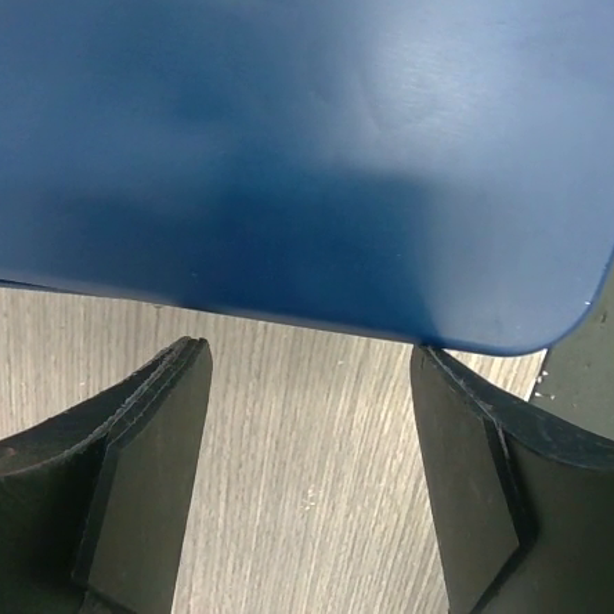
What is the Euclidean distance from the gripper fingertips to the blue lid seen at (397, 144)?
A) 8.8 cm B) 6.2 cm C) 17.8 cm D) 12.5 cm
B
